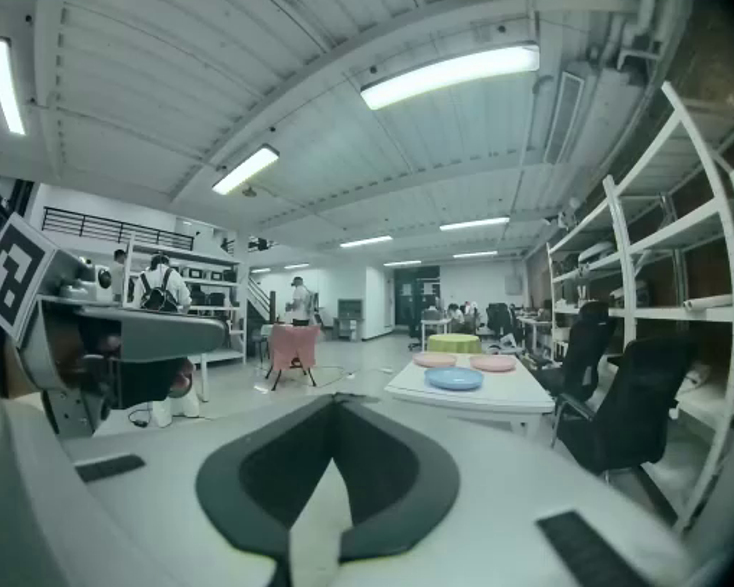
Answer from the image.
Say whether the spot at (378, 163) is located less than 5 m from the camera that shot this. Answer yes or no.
Yes

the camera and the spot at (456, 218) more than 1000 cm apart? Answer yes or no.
No

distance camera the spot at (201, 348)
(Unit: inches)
Seen from the camera, the spot at (201, 348) lies at a depth of 4.9 in.

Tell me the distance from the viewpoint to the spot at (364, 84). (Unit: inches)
The spot at (364, 84) appears at a camera distance of 54.4 in.

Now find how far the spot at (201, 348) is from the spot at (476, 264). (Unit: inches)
Measured in 3D, the distance from the spot at (476, 264) to the spot at (201, 348) is 279.3 in.

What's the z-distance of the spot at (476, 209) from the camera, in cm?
The camera sees the spot at (476, 209) at a depth of 401.6 cm.

